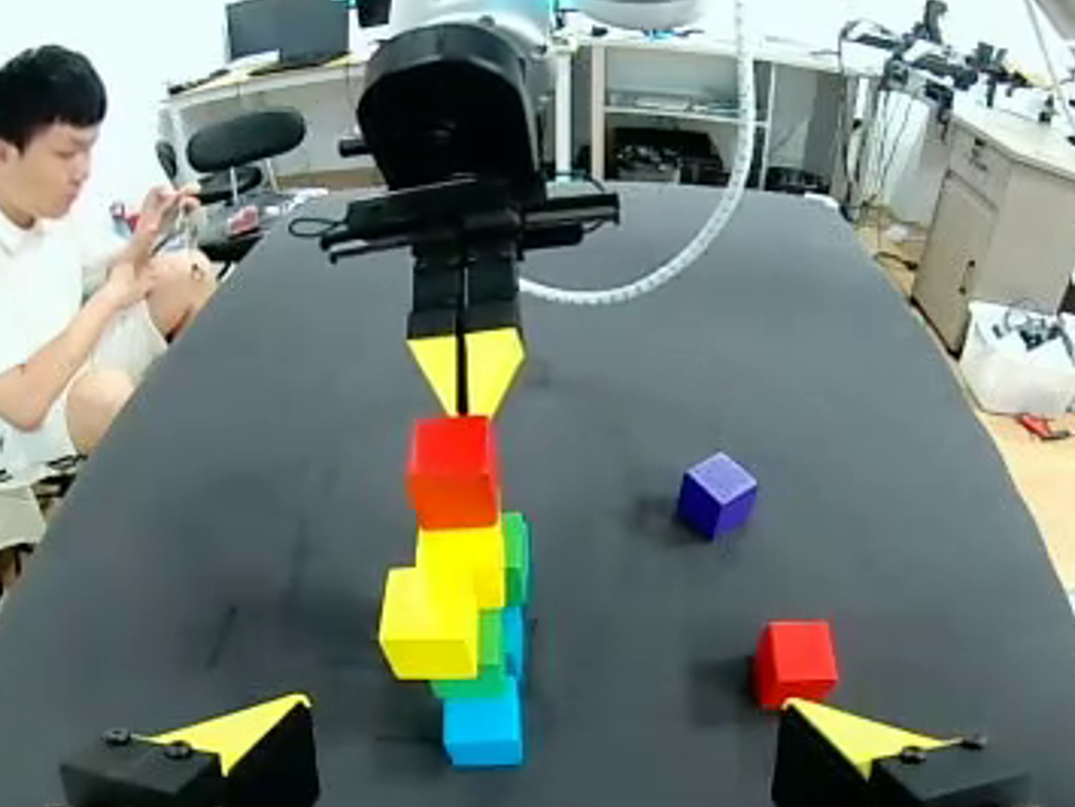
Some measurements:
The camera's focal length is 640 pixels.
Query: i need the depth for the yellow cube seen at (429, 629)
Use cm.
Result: 21.1 centimeters
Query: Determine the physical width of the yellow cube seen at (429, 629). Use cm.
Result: 3.4 centimeters
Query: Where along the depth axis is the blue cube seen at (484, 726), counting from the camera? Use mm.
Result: 243 millimeters
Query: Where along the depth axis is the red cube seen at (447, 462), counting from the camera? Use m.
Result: 0.227 meters
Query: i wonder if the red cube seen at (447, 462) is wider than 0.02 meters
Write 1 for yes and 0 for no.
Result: 1
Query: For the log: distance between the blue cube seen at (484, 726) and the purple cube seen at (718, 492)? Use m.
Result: 0.172 meters
